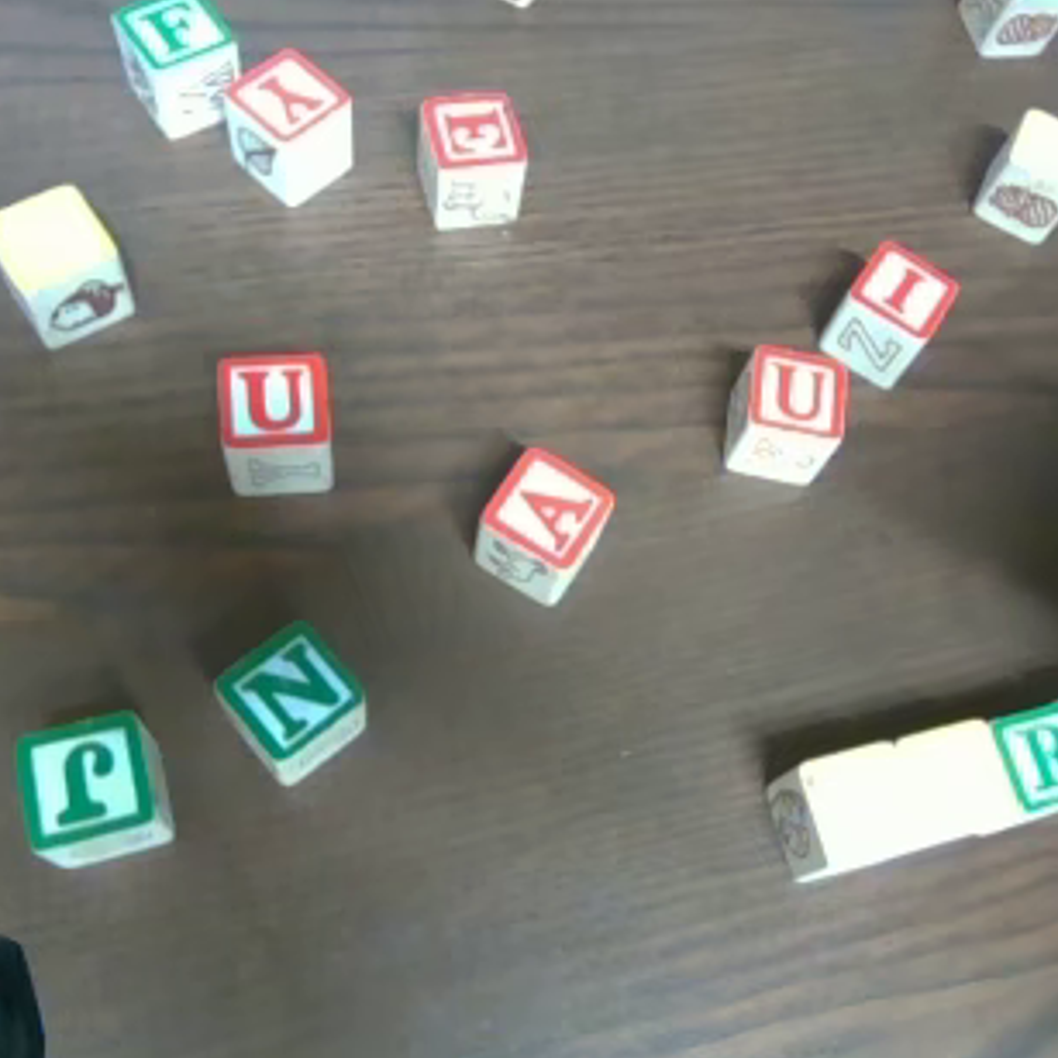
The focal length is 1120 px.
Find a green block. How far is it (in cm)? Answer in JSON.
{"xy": [291, 690], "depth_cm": 28.9}
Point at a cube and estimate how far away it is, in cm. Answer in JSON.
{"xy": [53, 246], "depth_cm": 32.3}
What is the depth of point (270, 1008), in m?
0.288
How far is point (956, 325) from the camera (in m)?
0.407
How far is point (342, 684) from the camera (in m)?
0.292
